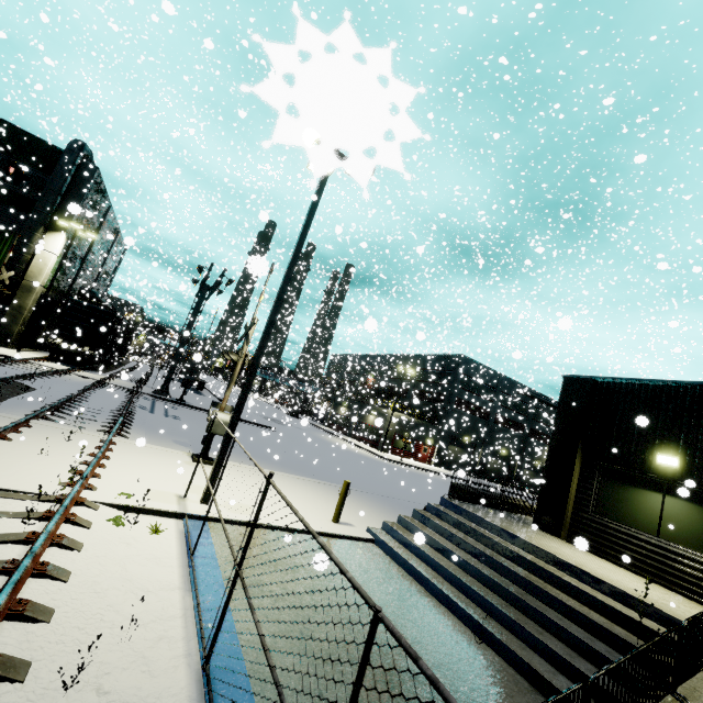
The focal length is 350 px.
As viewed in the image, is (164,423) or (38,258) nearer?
(164,423)

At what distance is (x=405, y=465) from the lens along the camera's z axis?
35.6 meters

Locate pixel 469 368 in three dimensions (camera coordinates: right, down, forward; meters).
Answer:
(15.96, 2.30, 47.50)

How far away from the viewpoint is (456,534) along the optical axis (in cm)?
932

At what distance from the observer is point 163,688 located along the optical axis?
351 cm

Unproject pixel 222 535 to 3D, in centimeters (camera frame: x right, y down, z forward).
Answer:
(-263, 376, 718)

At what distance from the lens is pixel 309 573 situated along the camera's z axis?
22.1ft

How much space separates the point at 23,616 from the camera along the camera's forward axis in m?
3.62

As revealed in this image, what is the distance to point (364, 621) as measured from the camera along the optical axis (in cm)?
577

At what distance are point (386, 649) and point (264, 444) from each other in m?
16.8

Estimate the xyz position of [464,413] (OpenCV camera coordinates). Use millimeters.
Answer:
(15045, 8293, 46969)

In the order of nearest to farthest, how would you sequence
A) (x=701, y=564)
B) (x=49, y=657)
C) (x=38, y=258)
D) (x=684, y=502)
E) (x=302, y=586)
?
(x=49, y=657), (x=302, y=586), (x=701, y=564), (x=684, y=502), (x=38, y=258)

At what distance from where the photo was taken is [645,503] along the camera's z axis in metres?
9.27

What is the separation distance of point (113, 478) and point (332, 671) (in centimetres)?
635

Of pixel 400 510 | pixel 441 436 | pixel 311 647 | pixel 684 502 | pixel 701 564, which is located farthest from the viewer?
pixel 441 436

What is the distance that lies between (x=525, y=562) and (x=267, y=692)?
21.6ft

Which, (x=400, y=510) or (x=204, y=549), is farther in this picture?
(x=400, y=510)

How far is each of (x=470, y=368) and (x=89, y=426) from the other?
1717 inches

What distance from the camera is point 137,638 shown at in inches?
158

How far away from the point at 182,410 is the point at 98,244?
2427 centimetres

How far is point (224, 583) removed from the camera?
5555mm

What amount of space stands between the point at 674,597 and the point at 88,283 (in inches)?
1918

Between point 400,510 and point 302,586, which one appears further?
point 400,510
